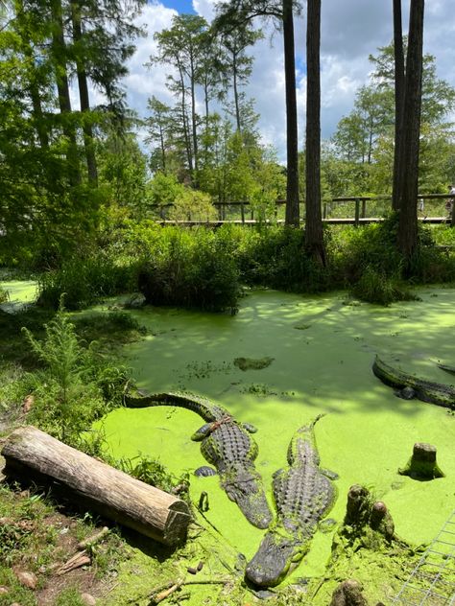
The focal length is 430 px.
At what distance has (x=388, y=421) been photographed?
123 inches

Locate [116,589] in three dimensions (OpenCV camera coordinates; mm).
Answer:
(-457, 1180, 1778)

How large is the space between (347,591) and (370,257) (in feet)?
21.9

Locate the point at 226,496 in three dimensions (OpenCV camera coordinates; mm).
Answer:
(-8, 1075, 2400)

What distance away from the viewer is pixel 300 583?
1.80 meters

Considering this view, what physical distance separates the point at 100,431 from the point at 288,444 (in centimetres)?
134

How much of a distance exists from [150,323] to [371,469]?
3.72 m

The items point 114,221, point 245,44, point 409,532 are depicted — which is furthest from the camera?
point 245,44

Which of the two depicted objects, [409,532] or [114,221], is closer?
[409,532]

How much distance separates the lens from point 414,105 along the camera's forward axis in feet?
24.0

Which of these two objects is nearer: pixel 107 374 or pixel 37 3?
pixel 107 374

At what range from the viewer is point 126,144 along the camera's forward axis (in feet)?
42.4

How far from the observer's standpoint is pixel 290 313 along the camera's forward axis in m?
6.02

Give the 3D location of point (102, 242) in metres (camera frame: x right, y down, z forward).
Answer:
(-2.77, -1.35, 9.55)

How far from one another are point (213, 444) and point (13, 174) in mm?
3847

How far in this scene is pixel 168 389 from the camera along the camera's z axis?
380 cm

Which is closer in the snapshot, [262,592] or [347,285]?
[262,592]

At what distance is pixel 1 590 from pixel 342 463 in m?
1.87

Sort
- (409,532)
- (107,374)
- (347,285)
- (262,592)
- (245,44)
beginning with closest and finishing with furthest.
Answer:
1. (262,592)
2. (409,532)
3. (107,374)
4. (347,285)
5. (245,44)

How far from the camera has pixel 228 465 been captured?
2.57 metres

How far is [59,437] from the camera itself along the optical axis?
9.33 feet

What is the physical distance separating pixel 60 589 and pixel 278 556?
2.99 ft

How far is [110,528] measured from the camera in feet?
6.86
